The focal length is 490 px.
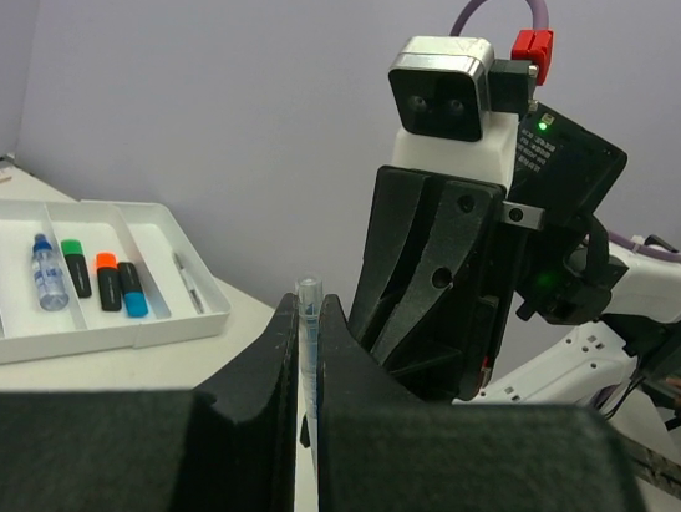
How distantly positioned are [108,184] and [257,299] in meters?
0.33

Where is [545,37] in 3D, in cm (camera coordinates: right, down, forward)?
(8.8, -9.4, 20.7)

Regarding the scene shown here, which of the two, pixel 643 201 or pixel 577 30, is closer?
pixel 577 30

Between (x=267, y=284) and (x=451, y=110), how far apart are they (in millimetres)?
650

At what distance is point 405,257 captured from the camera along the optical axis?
209 millimetres

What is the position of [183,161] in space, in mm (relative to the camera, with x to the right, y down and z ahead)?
(-252, -152, 773)

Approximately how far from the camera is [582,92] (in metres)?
0.61

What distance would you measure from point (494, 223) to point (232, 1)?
0.61 metres

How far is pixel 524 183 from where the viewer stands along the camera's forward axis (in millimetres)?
270

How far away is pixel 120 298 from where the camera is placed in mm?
633

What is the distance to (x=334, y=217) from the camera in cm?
75.3

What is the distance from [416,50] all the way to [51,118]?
798 mm

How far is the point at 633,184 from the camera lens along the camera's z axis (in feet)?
2.09

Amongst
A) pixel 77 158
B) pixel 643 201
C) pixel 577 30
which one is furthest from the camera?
pixel 77 158

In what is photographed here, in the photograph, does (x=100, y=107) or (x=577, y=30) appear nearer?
(x=577, y=30)

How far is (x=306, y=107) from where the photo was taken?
2.284 feet

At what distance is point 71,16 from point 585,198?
783 mm

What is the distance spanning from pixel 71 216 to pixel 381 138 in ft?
1.57

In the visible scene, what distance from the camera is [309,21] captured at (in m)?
0.65

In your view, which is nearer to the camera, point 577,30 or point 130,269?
point 577,30

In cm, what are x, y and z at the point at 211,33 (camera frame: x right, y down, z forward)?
(-18.6, -32.0, 68.5)

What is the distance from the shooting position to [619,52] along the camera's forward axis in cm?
58.2

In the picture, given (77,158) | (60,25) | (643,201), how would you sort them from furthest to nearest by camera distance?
(77,158) > (60,25) > (643,201)
